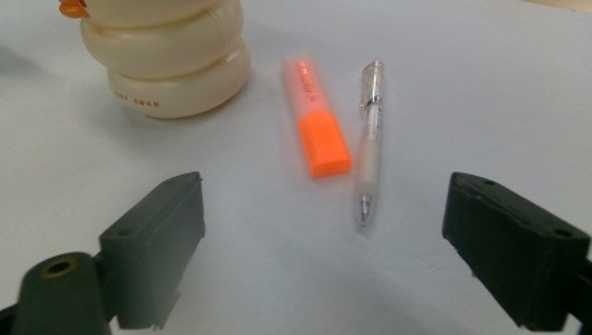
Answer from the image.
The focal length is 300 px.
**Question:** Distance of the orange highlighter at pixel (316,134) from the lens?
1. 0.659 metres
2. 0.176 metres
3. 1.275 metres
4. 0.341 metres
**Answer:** 2. 0.176 metres

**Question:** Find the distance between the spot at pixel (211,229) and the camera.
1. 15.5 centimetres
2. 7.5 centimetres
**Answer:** 1. 15.5 centimetres

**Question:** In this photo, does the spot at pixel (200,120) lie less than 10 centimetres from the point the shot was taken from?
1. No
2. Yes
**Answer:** 1. No

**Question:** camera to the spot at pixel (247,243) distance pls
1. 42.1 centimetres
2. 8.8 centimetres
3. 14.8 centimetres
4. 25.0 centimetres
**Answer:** 3. 14.8 centimetres

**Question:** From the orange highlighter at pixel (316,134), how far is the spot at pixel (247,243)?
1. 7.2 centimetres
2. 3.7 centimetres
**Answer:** 1. 7.2 centimetres

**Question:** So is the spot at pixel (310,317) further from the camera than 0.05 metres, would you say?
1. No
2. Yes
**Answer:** 2. Yes

